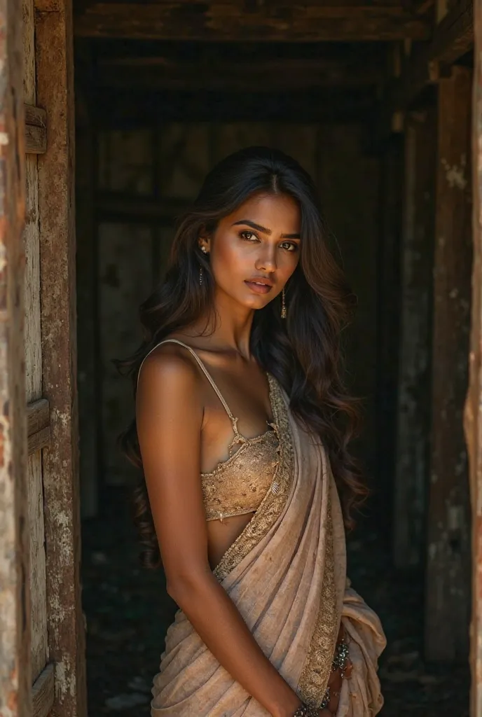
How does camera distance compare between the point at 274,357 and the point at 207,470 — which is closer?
the point at 207,470

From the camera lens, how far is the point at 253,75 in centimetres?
1281

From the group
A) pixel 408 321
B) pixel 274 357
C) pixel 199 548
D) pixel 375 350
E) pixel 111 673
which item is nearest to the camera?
pixel 199 548

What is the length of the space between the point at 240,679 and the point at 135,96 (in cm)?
984

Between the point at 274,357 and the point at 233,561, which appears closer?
the point at 233,561

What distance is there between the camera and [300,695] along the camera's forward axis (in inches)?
187

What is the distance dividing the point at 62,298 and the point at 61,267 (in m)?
0.08

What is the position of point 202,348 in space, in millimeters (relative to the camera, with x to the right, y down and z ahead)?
(-104, -27, 5020)

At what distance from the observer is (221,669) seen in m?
4.60

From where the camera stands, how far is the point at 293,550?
4.84 m

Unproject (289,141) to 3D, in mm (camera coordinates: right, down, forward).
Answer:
(378, -1682, 14602)

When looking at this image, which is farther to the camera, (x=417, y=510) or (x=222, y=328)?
(x=417, y=510)

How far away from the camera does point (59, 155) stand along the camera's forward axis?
4.59m

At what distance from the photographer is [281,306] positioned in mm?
5723

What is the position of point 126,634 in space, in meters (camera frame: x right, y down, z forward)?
(-0.60, 1.44, 9.81)

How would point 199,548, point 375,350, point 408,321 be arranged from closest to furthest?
point 199,548, point 408,321, point 375,350

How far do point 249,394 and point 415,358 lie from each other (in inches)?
247

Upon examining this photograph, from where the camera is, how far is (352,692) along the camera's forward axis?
5090 mm

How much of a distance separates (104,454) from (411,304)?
450 centimetres

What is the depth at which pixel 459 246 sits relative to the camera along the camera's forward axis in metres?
8.70

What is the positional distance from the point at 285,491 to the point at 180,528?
1.68 ft

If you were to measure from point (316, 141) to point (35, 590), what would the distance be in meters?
10.4

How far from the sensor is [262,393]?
532cm
